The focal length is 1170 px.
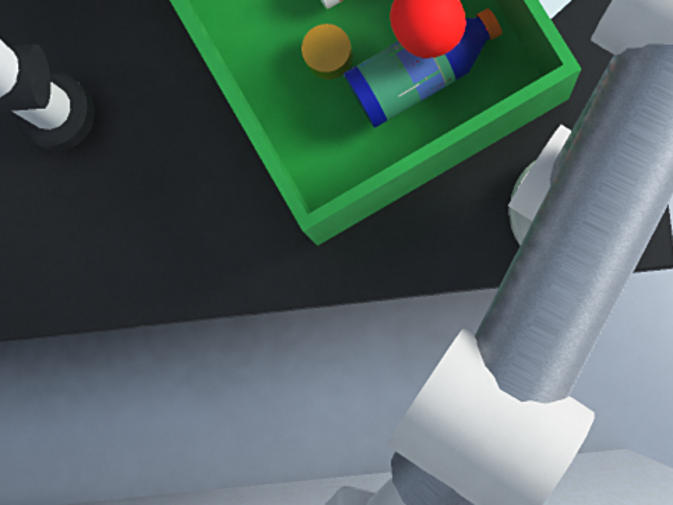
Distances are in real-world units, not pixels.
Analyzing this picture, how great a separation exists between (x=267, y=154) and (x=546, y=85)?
0.882 feet

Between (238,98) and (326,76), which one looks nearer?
(238,98)

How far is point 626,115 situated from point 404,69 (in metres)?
0.487

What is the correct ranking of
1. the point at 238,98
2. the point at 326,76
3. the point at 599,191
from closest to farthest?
the point at 599,191 → the point at 238,98 → the point at 326,76

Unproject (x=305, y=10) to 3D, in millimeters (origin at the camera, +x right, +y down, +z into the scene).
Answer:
(-33, -256, 1239)

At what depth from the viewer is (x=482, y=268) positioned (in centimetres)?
119.5

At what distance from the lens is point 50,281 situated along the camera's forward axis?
123.9cm

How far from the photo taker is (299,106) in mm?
1229

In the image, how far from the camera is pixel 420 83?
1163 mm

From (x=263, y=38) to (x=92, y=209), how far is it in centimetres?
25.7

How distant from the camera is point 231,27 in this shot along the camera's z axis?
124.5cm

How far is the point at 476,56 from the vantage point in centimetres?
117.9

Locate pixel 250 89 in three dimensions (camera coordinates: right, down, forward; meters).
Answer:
(-0.091, -0.172, 1.236)

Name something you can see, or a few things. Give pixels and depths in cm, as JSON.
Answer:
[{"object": "cylinder", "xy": [327, 52], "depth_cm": 120.1}, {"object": "bottle", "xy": [415, 76], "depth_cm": 115.8}]

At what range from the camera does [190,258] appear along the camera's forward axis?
1226 mm

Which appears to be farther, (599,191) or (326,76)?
(326,76)

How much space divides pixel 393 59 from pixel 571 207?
49.8 centimetres

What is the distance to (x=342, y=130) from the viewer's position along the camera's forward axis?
1.222 meters
